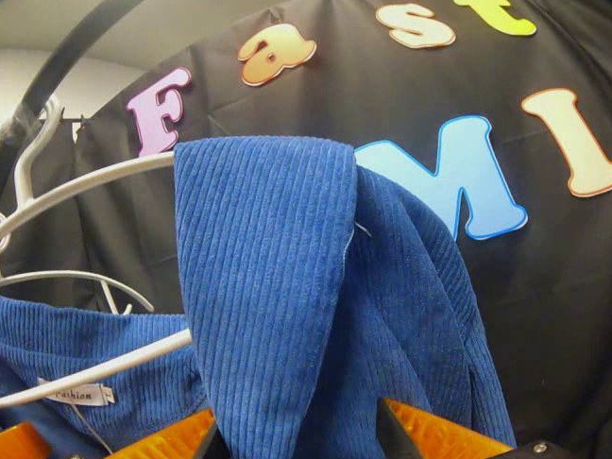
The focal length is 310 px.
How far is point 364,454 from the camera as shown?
4.16 inches

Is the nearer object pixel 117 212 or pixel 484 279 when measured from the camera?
pixel 484 279

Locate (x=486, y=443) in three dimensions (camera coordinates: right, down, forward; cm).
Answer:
(7.0, 8.7, 7.0)

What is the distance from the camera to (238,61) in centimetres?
76.6

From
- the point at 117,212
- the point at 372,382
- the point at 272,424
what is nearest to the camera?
the point at 272,424

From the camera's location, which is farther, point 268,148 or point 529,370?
point 529,370

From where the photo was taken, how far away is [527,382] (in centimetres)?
45.4

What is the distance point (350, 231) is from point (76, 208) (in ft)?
4.27

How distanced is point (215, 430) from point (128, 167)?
0.442 ft

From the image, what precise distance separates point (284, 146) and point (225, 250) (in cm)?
5.2

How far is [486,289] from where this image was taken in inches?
20.98

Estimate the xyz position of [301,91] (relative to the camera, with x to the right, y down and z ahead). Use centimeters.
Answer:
(-0.9, -40.5, 70.2)

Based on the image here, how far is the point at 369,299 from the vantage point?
0.13 metres

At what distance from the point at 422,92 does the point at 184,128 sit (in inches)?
26.10

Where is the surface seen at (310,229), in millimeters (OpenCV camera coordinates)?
(2, 0, 107)

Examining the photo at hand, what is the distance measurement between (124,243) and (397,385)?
1022 millimetres

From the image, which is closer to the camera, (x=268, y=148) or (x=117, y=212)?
(x=268, y=148)

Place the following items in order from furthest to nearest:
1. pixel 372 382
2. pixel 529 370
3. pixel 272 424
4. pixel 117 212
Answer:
pixel 117 212
pixel 529 370
pixel 372 382
pixel 272 424

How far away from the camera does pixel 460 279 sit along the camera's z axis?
137mm

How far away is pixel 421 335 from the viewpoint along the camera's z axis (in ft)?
0.40

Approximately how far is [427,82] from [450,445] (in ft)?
2.48

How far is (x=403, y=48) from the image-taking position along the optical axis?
2.020ft

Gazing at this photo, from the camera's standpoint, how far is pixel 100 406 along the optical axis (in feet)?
0.36
